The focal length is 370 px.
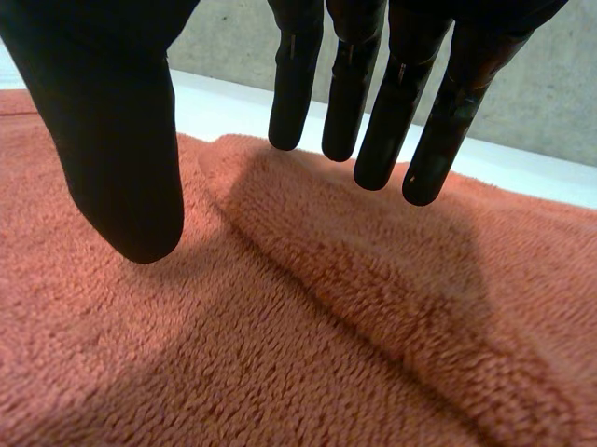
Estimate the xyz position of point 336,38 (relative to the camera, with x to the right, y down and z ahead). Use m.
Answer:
(0.062, -0.276, 0.554)

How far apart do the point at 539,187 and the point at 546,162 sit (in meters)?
0.12

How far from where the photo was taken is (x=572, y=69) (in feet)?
1.49

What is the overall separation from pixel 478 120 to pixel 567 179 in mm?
144

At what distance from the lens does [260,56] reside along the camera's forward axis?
0.61 m

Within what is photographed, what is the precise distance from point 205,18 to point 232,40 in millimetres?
64

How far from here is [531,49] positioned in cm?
46.4

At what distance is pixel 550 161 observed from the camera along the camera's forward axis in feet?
1.56

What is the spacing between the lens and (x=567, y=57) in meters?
0.45

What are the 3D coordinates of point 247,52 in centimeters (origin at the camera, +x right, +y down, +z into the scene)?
(-8.1, -28.5, 62.1)

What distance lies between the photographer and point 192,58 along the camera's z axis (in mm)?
668

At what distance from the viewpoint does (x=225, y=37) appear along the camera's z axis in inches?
24.72

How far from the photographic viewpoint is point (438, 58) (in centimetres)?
50.6

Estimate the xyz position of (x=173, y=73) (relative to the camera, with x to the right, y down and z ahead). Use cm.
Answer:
(-22.0, -26.6, 65.8)

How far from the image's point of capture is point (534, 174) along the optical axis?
420mm
